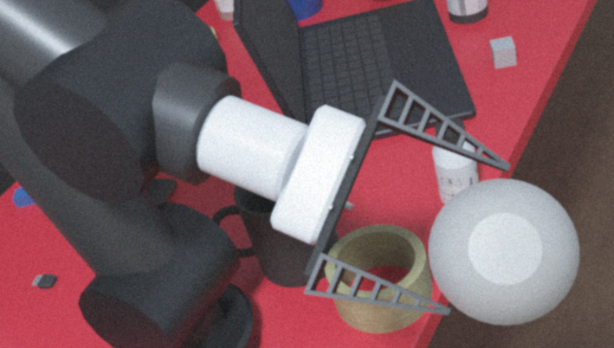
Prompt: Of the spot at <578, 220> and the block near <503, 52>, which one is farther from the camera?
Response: the spot at <578, 220>

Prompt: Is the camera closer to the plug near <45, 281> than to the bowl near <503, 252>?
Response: no

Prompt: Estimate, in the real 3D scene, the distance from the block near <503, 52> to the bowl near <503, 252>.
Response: 57.9 cm

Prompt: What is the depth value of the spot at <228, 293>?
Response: 76.3 cm

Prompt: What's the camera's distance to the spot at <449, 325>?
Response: 164.2 cm

